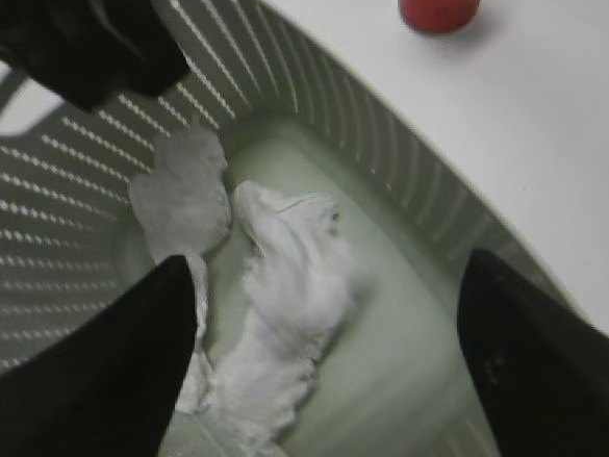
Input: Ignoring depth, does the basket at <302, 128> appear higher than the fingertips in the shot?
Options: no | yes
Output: yes
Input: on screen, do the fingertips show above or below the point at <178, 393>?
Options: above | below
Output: above
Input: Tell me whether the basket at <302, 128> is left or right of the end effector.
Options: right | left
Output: left
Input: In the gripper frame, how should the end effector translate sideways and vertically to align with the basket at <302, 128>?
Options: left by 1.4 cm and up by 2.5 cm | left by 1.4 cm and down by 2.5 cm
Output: left by 1.4 cm and down by 2.5 cm
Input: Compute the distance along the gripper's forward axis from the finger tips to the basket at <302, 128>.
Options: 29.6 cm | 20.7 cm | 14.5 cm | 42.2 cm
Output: 20.7 cm
